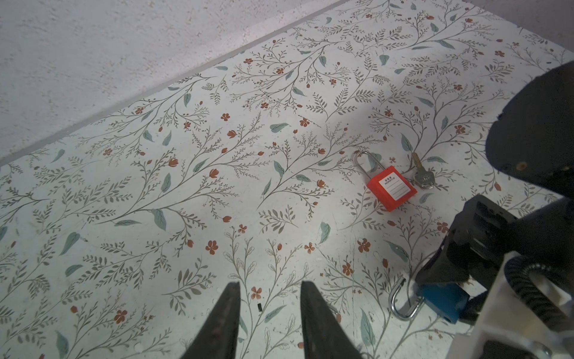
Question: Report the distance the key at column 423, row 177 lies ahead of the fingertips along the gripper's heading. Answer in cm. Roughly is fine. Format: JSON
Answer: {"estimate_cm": 19}

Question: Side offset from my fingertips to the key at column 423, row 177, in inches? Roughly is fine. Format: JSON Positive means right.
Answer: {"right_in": 9}

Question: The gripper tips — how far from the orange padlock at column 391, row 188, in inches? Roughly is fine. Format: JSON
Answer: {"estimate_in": 9}

